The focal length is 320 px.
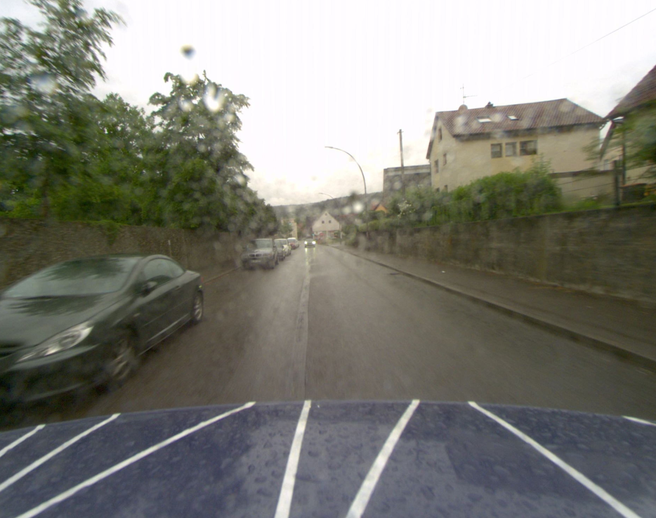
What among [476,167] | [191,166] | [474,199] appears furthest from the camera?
[476,167]

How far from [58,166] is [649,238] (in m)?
11.6

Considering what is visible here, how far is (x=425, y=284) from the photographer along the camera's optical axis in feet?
35.1

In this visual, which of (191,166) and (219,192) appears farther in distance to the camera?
(219,192)

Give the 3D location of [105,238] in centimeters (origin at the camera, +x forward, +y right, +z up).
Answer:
(911, -667, 61)

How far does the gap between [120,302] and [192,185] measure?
1687cm

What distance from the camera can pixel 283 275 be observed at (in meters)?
14.6

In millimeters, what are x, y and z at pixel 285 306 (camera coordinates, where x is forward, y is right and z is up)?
(7752, -1072, -1149)

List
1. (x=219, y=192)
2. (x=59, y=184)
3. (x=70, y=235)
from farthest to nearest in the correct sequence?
(x=219, y=192), (x=70, y=235), (x=59, y=184)

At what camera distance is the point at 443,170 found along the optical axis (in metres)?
30.2

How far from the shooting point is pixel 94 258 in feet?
29.1

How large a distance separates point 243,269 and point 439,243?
975cm

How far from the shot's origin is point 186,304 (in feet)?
17.4

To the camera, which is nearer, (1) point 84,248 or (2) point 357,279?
(1) point 84,248

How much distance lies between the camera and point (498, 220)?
10.7 meters

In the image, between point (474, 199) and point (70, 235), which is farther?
point (474, 199)

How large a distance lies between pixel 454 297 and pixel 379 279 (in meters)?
4.62

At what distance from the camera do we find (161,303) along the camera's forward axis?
14.7 ft

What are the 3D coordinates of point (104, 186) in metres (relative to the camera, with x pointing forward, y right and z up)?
(8.34, -6.21, 1.99)

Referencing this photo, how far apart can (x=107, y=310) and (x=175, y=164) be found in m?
16.0

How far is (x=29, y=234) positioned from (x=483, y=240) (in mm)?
12651

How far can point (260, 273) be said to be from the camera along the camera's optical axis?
606 inches

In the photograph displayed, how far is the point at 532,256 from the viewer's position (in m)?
8.64
